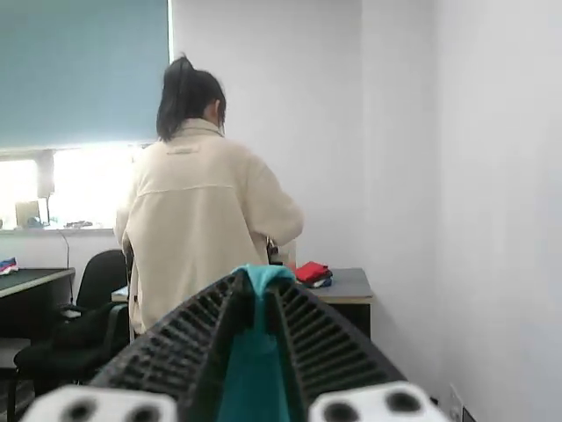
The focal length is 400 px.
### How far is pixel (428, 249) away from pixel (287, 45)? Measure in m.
1.13

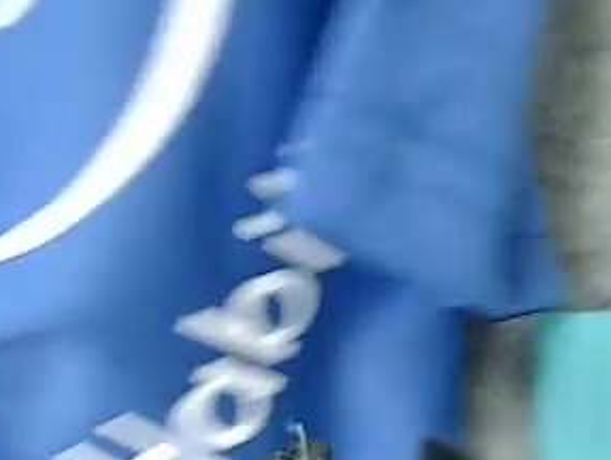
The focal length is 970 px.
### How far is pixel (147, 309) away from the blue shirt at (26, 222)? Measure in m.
0.02

